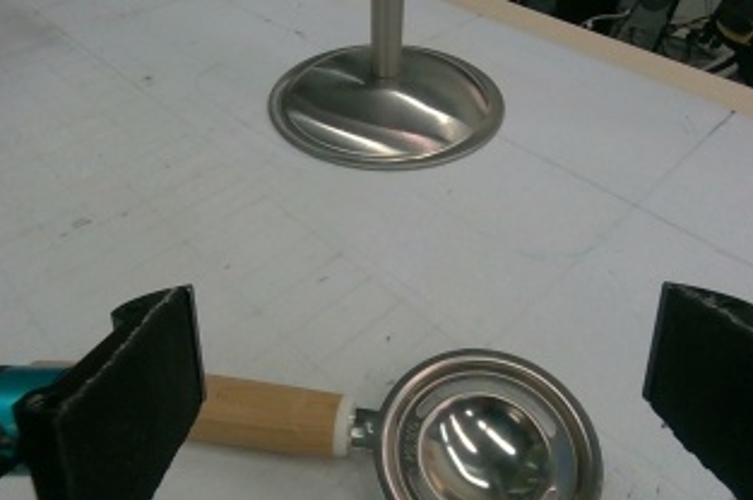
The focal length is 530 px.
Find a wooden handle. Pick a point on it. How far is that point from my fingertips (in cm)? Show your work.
Where the fingertips would meet: at (409, 318), depth ≈ 11.2 cm
Wooden handle: at (256, 414), depth ≈ 16.7 cm
Forward = object depth − fingertip depth = 16.7 − 11.2 = 5.5 cm
Right of the fingertips ≈ -4.4 cm
Down from the fingertips ≈ 3.4 cm
Straight-line distance = √(forward² + right² + down²) = √(5.5² + (-4.4)² + 3.4²) = 7.8 cm
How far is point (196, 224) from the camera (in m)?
0.254
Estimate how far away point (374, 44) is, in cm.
30.6
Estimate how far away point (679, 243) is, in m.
0.241
